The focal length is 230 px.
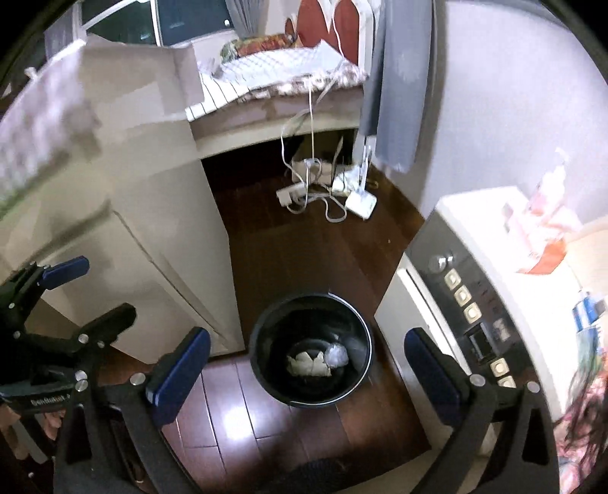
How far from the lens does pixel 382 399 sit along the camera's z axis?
0.55m

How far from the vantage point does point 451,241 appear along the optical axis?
328 millimetres

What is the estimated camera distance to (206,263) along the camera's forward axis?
514mm

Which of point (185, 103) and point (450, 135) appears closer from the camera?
point (185, 103)

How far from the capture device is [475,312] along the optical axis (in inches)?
11.31

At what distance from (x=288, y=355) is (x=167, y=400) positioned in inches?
22.70

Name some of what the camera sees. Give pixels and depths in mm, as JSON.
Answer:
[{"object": "crumpled beige paper", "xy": [306, 365], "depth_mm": 585}, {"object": "dark wooden floor", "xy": [304, 243], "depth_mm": 890}, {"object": "cream appliance", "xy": [490, 304], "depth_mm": 262}, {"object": "cream cabinet", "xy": [152, 228], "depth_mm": 266}]

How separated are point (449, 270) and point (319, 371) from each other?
0.42m

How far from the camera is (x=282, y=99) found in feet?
2.47

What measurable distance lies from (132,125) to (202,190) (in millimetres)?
418

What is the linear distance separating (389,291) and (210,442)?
65.2 centimetres

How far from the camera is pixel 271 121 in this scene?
82.9 centimetres

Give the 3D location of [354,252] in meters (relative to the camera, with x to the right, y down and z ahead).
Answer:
(0.181, -0.032, 0.856)

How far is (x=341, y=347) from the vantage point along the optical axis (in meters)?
0.58

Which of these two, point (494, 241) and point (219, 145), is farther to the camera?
point (219, 145)

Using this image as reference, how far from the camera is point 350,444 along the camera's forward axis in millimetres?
477

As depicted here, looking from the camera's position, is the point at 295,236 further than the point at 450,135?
Yes

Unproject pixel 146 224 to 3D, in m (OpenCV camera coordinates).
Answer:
(-0.208, -0.048, 0.248)
